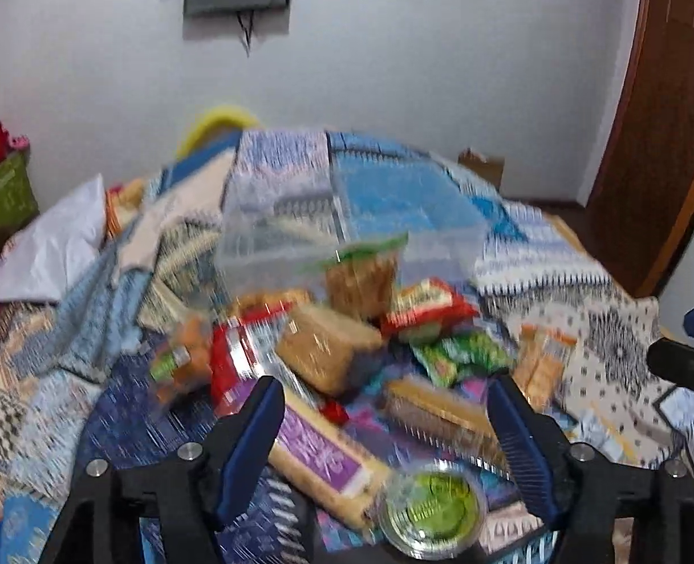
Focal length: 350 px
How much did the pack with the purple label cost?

Can't tell from the photo.

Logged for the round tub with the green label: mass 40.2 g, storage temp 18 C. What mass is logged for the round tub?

40.2 g

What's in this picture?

Assorted packaged snacks and a clear plastic bin on a patchwork-patterned cloth, with black gripper fingers in the foreground and a pale wall and brown door behind.

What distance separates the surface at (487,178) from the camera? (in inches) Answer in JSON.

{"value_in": 53.3}

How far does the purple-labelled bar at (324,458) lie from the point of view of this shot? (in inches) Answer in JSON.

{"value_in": 7.2}

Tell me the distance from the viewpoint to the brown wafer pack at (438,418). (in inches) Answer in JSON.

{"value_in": 8.0}

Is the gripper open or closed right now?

The gripper is open.

